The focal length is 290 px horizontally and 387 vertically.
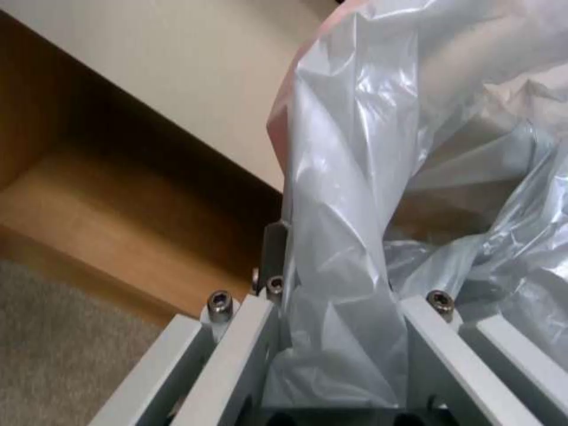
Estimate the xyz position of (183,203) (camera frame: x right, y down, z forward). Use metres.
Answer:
(-0.194, -0.015, 0.556)

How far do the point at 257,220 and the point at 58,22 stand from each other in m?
0.438

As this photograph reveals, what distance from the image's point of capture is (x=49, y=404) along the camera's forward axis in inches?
14.01

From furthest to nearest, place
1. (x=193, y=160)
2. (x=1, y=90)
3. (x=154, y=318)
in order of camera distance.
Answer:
(x=193, y=160)
(x=154, y=318)
(x=1, y=90)

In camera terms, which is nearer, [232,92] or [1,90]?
[232,92]

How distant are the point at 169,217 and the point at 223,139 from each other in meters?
0.280

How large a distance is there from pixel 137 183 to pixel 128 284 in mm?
165

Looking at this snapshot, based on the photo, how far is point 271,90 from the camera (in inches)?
10.41

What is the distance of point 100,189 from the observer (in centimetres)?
47.7

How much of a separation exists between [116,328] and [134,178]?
7.85 inches

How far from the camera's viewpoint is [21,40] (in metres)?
0.328

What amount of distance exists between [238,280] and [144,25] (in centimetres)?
35.2

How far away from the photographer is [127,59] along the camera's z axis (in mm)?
257

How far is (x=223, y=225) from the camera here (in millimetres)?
580

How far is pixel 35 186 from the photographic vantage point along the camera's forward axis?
16.60 inches

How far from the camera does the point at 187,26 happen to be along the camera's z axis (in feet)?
0.796

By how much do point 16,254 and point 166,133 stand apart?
314mm

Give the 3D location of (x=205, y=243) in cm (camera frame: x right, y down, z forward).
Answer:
(-14.5, 4.1, 53.1)

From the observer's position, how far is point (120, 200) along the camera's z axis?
48.5cm

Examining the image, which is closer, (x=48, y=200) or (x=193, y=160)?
(x=48, y=200)

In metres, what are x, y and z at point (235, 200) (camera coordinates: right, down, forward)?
(-0.109, -0.022, 0.639)

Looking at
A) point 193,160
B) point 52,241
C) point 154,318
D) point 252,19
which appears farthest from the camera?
point 193,160

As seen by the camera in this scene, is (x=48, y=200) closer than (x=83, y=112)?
Yes
